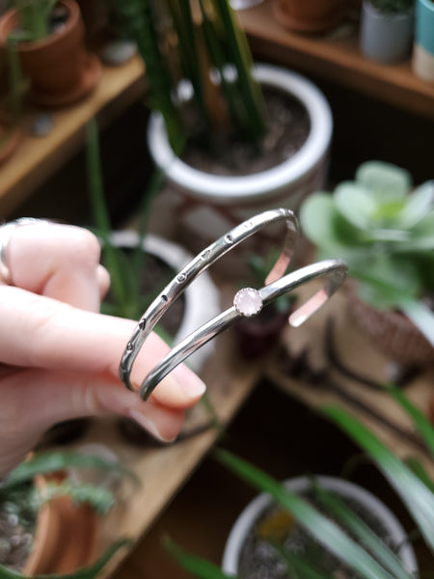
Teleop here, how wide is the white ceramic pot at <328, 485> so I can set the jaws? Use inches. roughly 4.9 in
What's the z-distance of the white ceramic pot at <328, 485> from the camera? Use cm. roughly 68.9 cm
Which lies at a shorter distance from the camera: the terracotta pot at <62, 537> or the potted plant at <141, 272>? the terracotta pot
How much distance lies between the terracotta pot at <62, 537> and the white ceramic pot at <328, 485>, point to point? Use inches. roughly 8.4 in
